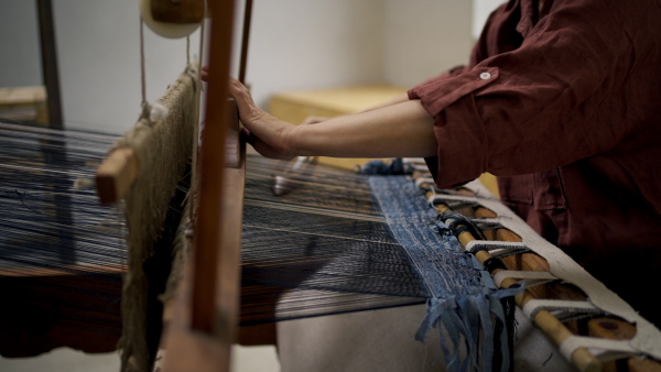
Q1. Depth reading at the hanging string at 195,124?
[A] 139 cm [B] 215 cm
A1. [A] 139 cm

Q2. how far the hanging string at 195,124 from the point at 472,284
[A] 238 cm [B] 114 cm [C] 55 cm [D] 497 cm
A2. [C] 55 cm

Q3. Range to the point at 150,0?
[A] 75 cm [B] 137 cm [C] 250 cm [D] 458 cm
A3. [B] 137 cm

